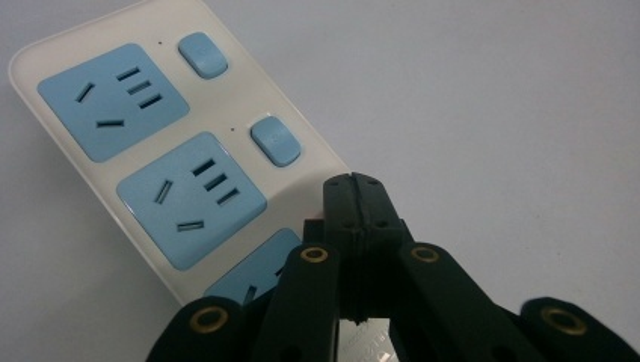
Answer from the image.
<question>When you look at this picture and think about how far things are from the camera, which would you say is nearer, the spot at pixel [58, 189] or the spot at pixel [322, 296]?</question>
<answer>spot at pixel [322, 296]</answer>
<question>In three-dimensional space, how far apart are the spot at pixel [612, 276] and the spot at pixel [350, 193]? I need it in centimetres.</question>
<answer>17.1</answer>
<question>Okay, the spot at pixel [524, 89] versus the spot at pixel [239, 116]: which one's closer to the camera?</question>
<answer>spot at pixel [239, 116]</answer>
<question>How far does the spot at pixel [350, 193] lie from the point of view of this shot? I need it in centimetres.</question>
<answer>9.2</answer>
